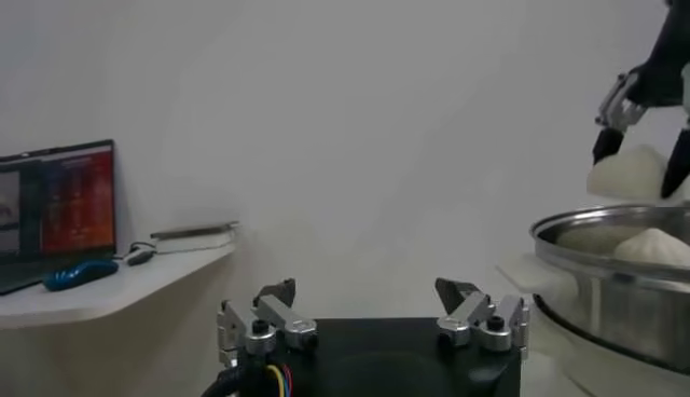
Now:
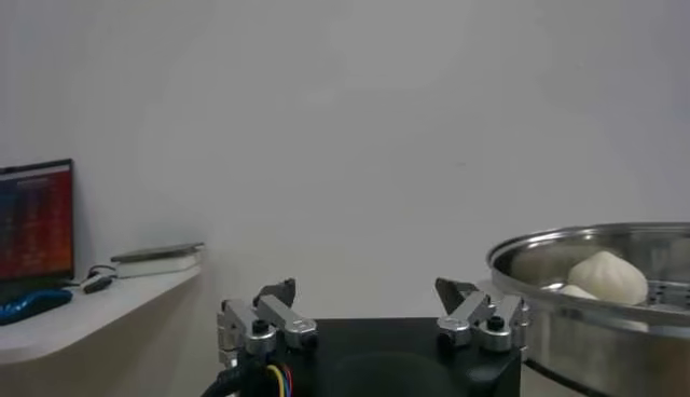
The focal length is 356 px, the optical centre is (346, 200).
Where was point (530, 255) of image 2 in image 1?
[575, 232]
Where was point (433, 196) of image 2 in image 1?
[467, 176]
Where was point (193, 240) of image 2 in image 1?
[228, 218]
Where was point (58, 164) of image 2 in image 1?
[100, 145]
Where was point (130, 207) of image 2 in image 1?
[167, 186]
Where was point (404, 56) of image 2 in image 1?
[439, 33]
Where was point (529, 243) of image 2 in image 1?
[575, 220]
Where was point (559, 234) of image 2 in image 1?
[606, 212]
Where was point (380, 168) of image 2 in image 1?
[412, 148]
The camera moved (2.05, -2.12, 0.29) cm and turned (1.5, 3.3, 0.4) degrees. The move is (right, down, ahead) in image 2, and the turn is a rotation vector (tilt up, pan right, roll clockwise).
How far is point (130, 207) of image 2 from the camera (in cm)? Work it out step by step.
Match in image 1: (167, 186)
Lens distortion: small
With the camera's turn undone = (167, 186) rotated by (-1.5, -3.3, -0.4) degrees = (141, 196)
Disparity in x = 141 - 130 = 11 px
Pixels from centre = 141 - 346 = -205 px
Depth = (focal length · move right - pixels from centre · move ahead) / disparity = (356 · 2.05 - (-205) · 0.29) / 11 = (729.8 - (-59.45)) / 11 = 789.25 / 11 = 71.8 cm
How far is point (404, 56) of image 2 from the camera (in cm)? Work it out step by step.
Match in image 1: (439, 33)
Lens distortion: small
With the camera's turn undone = (439, 33) rotated by (-1.5, -3.3, -0.4) degrees = (415, 46)
Disparity in x = 415 - 404 = 11 px
Pixels from centre = 415 - 346 = 69 px
Depth = (focal length · move right - pixels from centre · move ahead) / disparity = (356 · 2.05 - 69 · 0.29) / 11 = (729.8 - 20.01) / 11 = 709.79 / 11 = 64.5 cm
